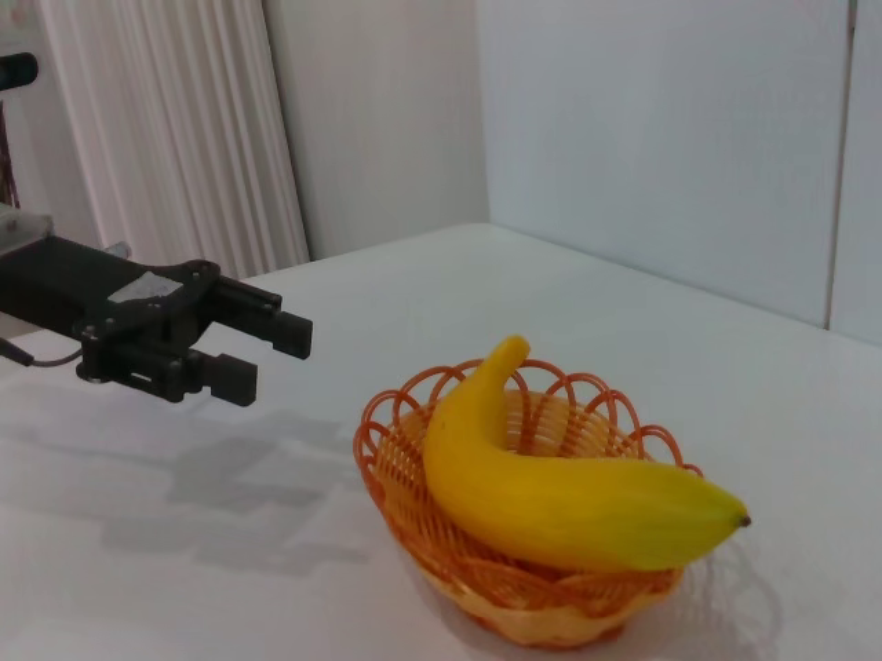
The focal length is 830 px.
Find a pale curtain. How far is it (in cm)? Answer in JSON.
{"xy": [167, 123], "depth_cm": 154.7}
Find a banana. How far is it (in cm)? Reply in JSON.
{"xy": [553, 497], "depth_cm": 27.6}
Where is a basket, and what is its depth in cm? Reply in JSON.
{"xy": [414, 427], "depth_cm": 39.4}
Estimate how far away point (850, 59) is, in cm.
46.0
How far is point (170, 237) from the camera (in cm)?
162.8
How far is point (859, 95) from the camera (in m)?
0.46
